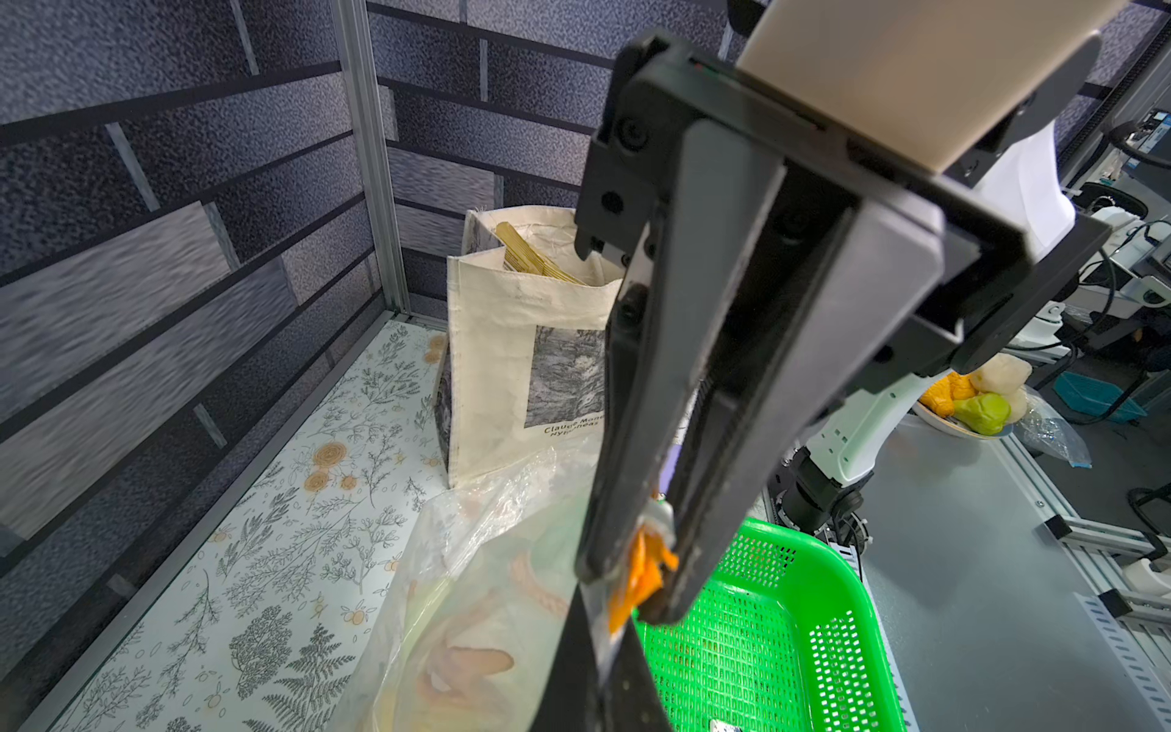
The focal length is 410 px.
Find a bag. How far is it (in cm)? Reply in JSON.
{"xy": [522, 377], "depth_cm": 50.1}
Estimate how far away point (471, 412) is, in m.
0.512
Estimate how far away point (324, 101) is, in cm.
58.3
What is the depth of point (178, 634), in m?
0.409
